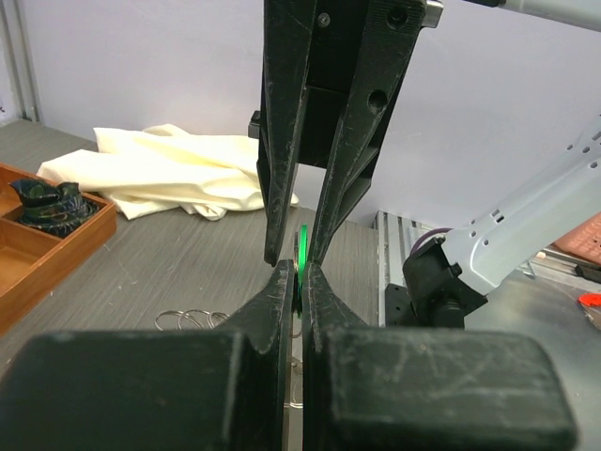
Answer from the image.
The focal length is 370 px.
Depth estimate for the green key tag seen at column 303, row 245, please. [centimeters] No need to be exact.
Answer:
16 centimeters
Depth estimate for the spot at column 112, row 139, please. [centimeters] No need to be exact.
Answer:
57 centimeters
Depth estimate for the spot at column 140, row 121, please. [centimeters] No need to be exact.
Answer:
71 centimeters
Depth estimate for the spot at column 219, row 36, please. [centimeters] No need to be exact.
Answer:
60 centimeters
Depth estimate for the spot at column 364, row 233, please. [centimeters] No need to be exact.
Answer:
67 centimeters
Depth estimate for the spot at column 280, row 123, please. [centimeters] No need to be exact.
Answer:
16 centimeters
